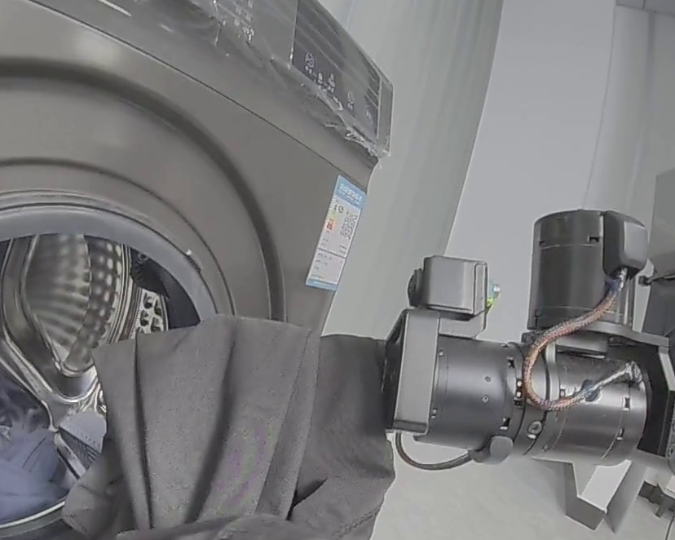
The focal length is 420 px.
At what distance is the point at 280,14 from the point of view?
291mm

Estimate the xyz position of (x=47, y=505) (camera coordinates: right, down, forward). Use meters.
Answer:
(-0.279, 0.232, 0.309)

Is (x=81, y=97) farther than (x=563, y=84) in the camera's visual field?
No

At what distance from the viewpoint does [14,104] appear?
0.545ft

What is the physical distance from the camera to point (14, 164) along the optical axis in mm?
176

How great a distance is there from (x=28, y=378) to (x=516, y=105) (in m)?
2.863

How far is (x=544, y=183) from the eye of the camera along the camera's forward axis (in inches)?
97.36

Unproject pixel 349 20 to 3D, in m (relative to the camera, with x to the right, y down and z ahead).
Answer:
(0.066, -0.773, 1.257)

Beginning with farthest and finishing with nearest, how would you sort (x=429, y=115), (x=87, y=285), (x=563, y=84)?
1. (x=563, y=84)
2. (x=429, y=115)
3. (x=87, y=285)

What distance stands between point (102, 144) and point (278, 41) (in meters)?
0.150

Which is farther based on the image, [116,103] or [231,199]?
[231,199]

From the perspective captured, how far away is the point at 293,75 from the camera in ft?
1.009

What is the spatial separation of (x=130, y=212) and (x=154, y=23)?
0.114 m

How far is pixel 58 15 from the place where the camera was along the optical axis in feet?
0.539

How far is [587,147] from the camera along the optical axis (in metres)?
2.396

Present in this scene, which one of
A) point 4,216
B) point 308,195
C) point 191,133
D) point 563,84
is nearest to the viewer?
point 4,216

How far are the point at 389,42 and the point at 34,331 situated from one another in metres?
1.505

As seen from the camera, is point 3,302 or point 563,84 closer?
point 3,302

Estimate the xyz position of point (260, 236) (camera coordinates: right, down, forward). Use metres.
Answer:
(-0.063, -0.028, 0.347)

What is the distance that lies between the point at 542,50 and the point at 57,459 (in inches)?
124.35

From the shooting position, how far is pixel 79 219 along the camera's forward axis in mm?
208

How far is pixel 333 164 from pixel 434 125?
1.803 m

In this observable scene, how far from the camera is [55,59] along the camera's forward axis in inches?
6.75
